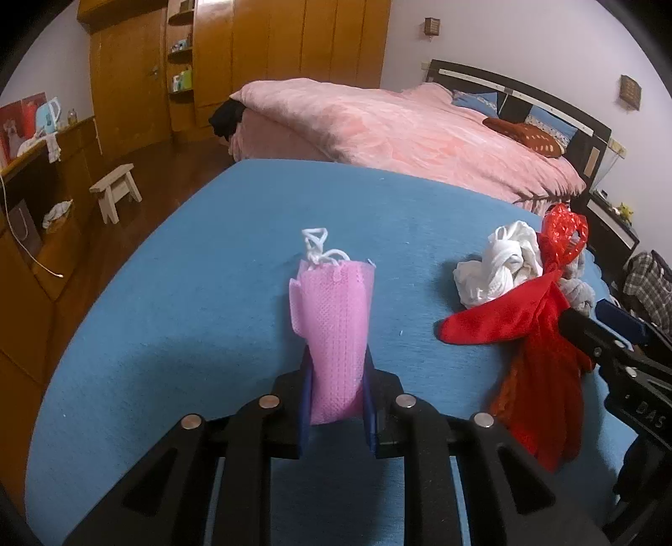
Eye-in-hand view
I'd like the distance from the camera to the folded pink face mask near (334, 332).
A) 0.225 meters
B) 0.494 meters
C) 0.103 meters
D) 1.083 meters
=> C
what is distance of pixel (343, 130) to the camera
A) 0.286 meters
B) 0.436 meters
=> B
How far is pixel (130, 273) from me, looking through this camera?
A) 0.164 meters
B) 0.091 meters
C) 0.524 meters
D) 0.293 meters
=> A
